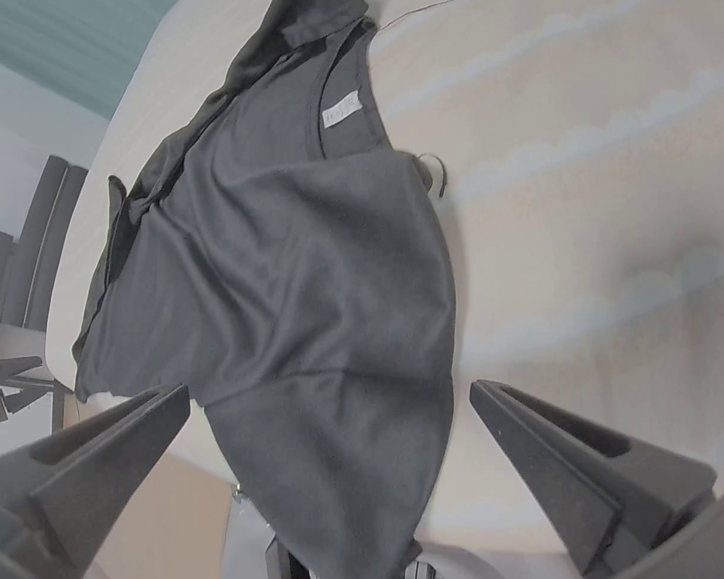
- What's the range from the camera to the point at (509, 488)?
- 0.124 m
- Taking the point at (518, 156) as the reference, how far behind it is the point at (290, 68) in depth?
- 0.096 m
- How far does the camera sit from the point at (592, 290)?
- 0.120 m
